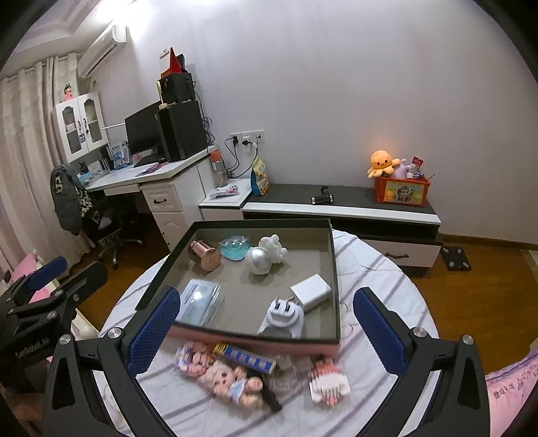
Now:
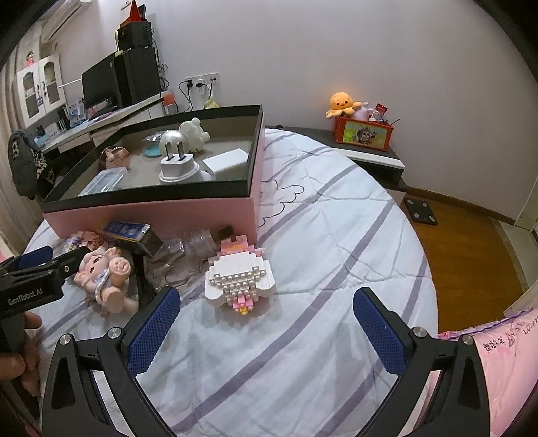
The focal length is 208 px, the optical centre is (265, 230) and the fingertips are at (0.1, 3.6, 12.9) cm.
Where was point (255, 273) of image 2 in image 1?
[340, 386]
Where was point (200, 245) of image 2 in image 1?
[304, 366]
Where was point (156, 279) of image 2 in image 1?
[271, 384]
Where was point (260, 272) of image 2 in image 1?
[343, 385]
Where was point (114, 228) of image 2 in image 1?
[239, 356]
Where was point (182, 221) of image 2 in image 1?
[289, 351]
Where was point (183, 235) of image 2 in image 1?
[286, 355]
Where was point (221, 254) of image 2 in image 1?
[318, 372]
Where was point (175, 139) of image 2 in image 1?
[260, 259]
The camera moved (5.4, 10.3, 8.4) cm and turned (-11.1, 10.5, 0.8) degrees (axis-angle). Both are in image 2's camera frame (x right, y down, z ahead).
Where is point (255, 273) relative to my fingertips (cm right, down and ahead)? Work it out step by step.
Same point in image 1: (340, 386)
Lens distortion: too large to triangulate
Depth ≈ 12.1 cm
Right of the camera = (x - centre x) × depth / focal length = (255 - 265) × 12.1 / 208 = -0.6 cm
Down from the camera = (y - centre y) × depth / focal length = (273 - 230) × 12.1 / 208 = 2.5 cm
From the fingertips = (right, down, depth) - fingertips = (-0.6, 2.5, 12.1) - (0.1, 3.6, 12.9) = (-0.7, -1.1, -0.8) cm
Would the fingertips close on that exact spot? maybe
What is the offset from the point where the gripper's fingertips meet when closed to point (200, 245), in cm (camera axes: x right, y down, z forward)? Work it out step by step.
Same point in image 1: (304, 366)
Lens distortion: too large to triangulate
Depth ≈ 14.2 cm
Right of the camera ≈ -4.6 cm
Down from the camera ≈ 1.1 cm
From the fingertips = (right, down, depth) - fingertips = (-4.6, 1.1, 14.2) - (0.1, 3.6, 12.9) = (-4.7, -2.5, 1.3) cm
Would the fingertips close on that exact spot? no
